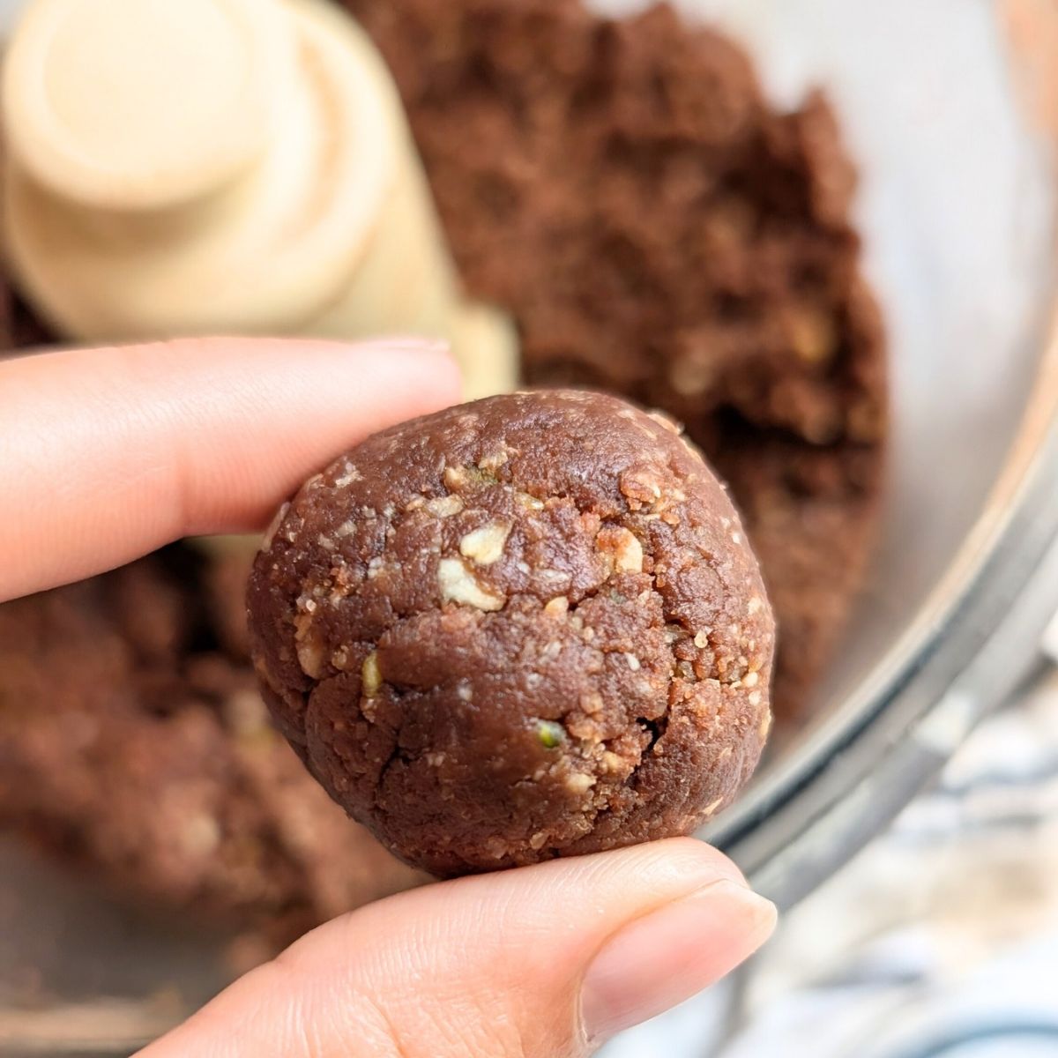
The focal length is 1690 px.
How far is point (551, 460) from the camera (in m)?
0.118
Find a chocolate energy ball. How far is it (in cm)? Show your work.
Position in the image: (515, 631)
Opposite edges: (249, 607), (769, 652)
Size in the image = sqrt((769 - 249)**2 + (652 - 607)**2) = 522 px
Actual size ~ 3.6 cm
Distance from the camera = focal length * actual size / size in the image = 1690 * 3.6 / 522 = 11.7 cm
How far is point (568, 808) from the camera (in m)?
0.114
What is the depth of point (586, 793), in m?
0.114
